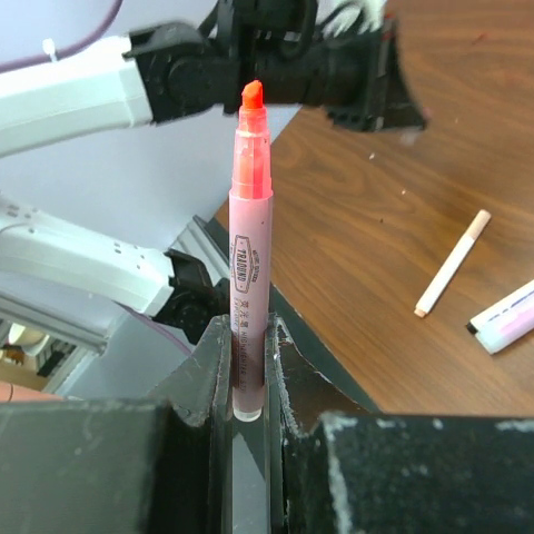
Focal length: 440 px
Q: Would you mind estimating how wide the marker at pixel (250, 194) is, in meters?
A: The true width of the marker at pixel (250, 194) is 0.010 meters.
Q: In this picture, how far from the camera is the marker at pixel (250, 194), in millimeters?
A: The distance between the lens and the marker at pixel (250, 194) is 108 millimeters.
